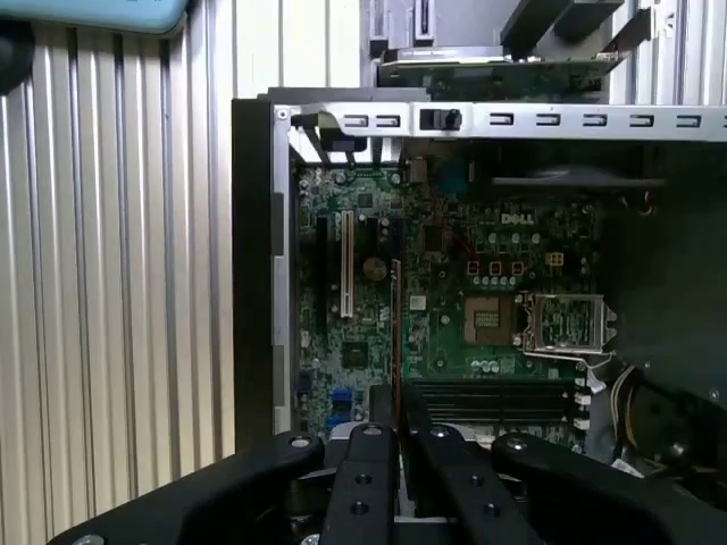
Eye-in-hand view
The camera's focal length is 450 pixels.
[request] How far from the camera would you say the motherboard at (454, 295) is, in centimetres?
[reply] Looks like 37.6cm.
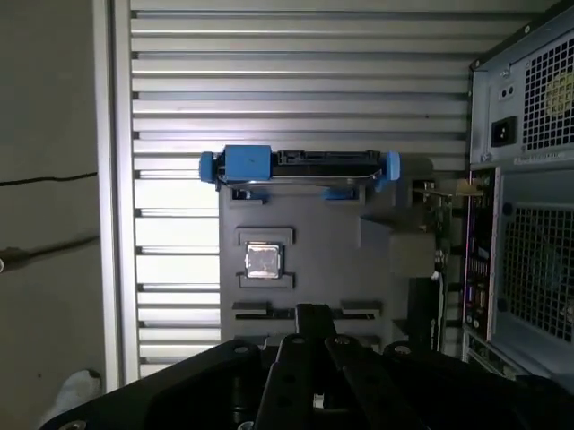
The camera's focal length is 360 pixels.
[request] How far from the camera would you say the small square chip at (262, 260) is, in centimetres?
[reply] Looks like 35.0cm.
